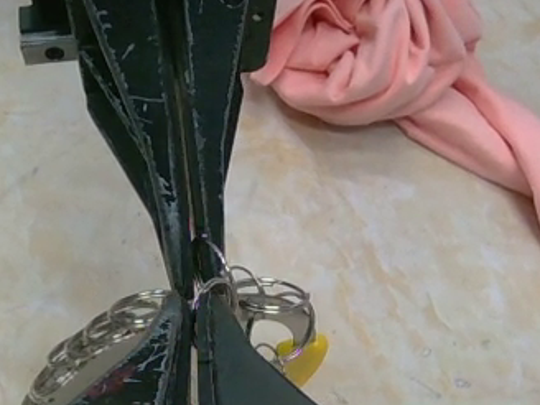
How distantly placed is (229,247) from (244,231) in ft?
0.05

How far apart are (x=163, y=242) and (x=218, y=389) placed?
7.9 cm

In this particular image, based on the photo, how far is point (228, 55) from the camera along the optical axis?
155 mm

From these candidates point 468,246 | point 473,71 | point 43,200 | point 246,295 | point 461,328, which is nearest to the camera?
point 246,295

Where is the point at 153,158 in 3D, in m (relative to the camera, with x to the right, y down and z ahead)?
(-0.029, -0.011, 0.157)

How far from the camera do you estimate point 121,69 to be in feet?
0.49

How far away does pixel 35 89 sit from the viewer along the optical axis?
362mm

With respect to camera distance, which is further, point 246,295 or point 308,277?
point 308,277

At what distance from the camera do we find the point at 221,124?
15.9 cm

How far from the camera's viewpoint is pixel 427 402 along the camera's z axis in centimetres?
34.5

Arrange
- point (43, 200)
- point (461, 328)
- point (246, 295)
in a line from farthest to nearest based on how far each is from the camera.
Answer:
1. point (461, 328)
2. point (43, 200)
3. point (246, 295)

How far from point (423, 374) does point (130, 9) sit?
0.28 meters

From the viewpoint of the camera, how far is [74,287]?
0.30 metres

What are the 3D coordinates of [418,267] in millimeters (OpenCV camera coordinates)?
(91, 40, 405)

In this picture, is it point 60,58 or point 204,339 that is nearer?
point 204,339

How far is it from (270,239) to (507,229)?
19.2 cm

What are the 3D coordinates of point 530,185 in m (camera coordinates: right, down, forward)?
(0.182, -0.012, 0.468)

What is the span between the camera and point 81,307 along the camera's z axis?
0.29 m

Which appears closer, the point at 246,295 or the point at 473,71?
the point at 246,295

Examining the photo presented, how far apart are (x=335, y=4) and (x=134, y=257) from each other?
0.24m

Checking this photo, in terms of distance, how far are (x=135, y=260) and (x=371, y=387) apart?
138 millimetres

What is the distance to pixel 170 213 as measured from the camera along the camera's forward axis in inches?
6.35

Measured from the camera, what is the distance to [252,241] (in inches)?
14.23
